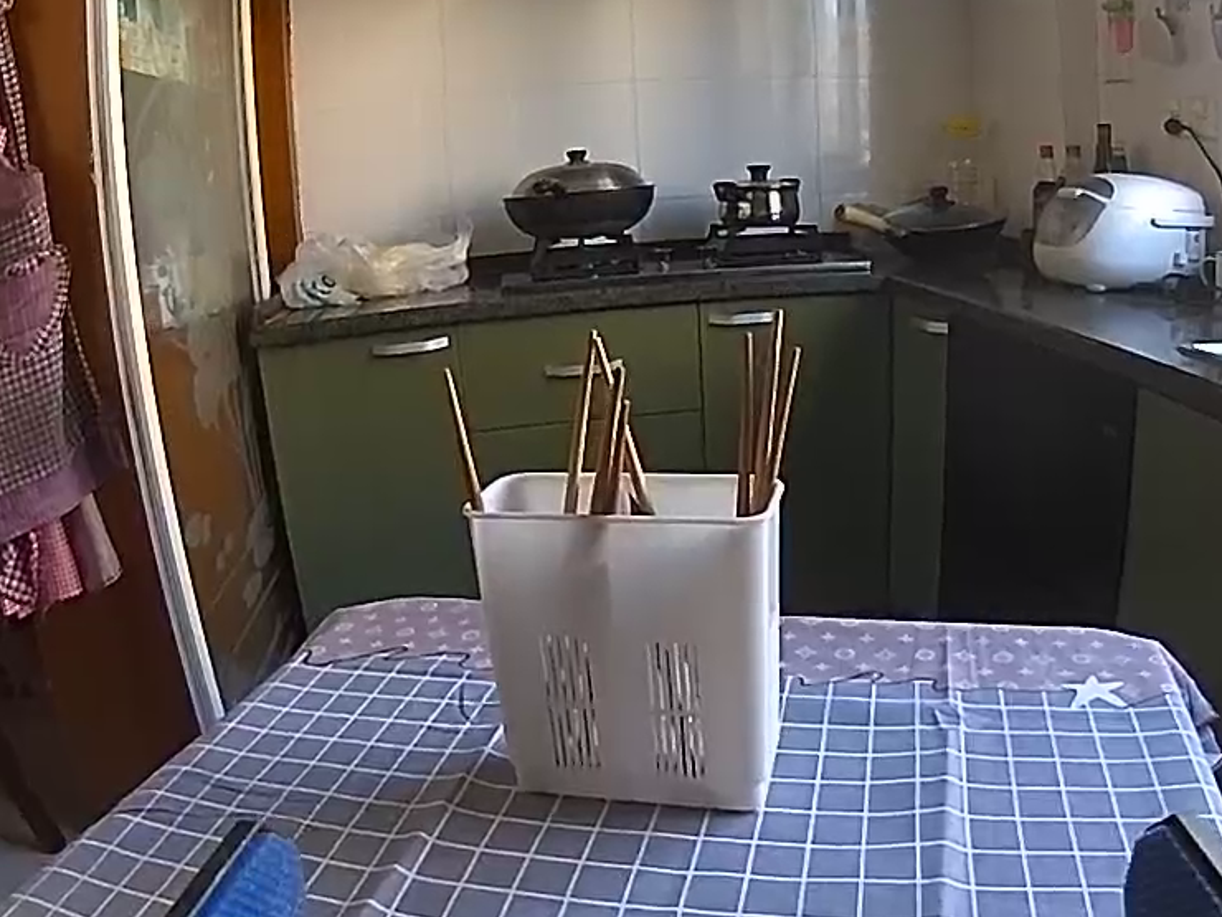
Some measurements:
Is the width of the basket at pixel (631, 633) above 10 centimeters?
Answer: Yes
